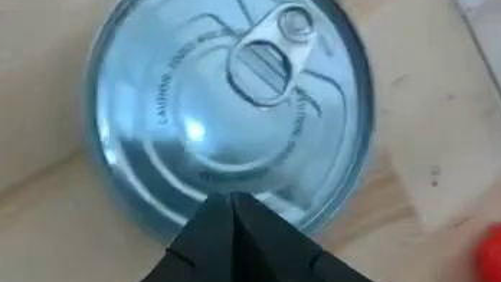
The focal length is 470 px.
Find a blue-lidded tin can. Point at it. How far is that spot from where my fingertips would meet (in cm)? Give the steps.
Where the fingertips would meet: at (231, 209), depth ~ 11.0 cm
Blue-lidded tin can: at (226, 94), depth ~ 13.2 cm
Ahead = object depth - fingertip depth = 13.2 - 11.0 = 2.2 cm
Right of the fingertips ~ 0.1 cm
Down from the fingertips ~ -2.9 cm
Total distance = sqrt(ahead**2 + right**2 + down**2) = sqrt(2.2**2 + 0.1**2 + (-2.9)**2) = 3.6 cm
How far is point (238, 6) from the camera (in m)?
0.133
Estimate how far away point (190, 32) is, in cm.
13.2
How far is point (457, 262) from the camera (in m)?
0.185
